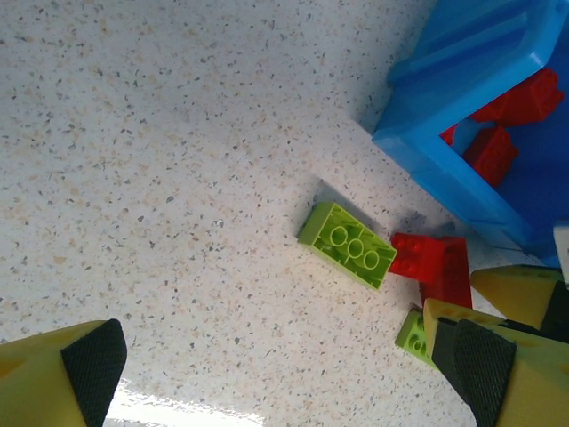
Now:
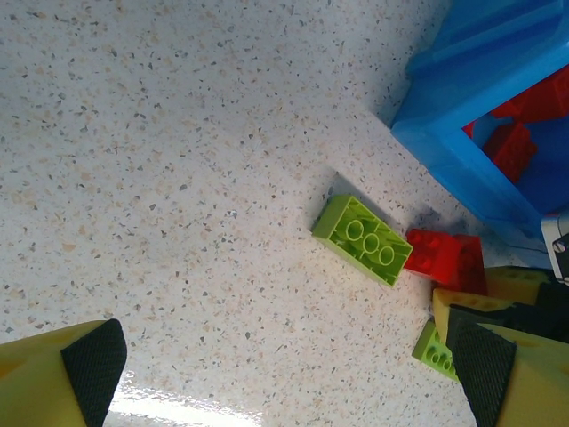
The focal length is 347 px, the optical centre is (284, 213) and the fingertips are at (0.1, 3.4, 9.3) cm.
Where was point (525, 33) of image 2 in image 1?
[495, 44]
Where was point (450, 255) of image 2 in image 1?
[434, 258]
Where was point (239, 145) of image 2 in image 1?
[224, 157]
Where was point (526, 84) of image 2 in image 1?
[495, 93]
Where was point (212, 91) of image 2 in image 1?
[196, 105]
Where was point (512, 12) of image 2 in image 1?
[484, 23]
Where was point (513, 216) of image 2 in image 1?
[495, 219]
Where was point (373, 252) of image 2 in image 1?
[358, 256]
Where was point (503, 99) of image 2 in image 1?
[477, 106]
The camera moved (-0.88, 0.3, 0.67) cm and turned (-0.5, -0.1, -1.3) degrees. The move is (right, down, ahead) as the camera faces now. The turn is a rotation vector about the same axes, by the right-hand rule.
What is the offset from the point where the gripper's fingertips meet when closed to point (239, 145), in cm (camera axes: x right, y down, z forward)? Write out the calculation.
Same point in image 1: (224, 157)
Lens distortion: small
With the camera's turn undone = (224, 157) rotated by (0.5, 0.1, 1.3) degrees = (226, 153)
Parallax in x = 226 − 239 = -13 px
Pixels from centre = 226 − 284 = -58 px
Depth = (focal length × move right − pixels from centre × move ahead) / parallax = (347 × (-0.88) − (-58) × 0.67) / (-13) = (-305.36 − (-38.86)) / (-13) = -266.5 / (-13) = 20.5 cm
Right of the camera = (x − centre x) × depth / focal length = (239 − 284) × 20.5 / 347 = -2.7 cm
Down from the camera = (y − centre y) × depth / focal length = (145 − 213) × 20.5 / 347 = -4.0 cm
From the fingertips = (right, down, depth) − fingertips = (-2.7, -4.0, 20.5) − (0.1, 3.4, 9.3) = (-2.8, -7.4, 11.2) cm
Between the fingers? no
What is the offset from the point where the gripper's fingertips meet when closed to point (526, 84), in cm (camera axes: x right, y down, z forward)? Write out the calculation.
Same point in image 1: (495, 93)
Lens distortion: small
With the camera's turn undone = (495, 93) rotated by (0.5, 0.1, 1.3) degrees = (499, 94)
Parallax in x = 499 − 526 = -27 px
Pixels from centre = 499 − 284 = 215 px
Depth = (focal length × move right − pixels from centre × move ahead) / parallax = (347 × (-0.88) − 215 × 0.67) / (-27) = (-305.36 − 144.05) / (-27) = -449.41 / (-27) = 16.6 cm
Right of the camera ≈ 11.8 cm
Down from the camera ≈ -6.2 cm
From the fingertips = (right, down, depth) − fingertips = (11.8, -6.2, 16.6) − (0.1, 3.4, 9.3) = (11.7, -9.6, 7.3) cm
Between the fingers? no
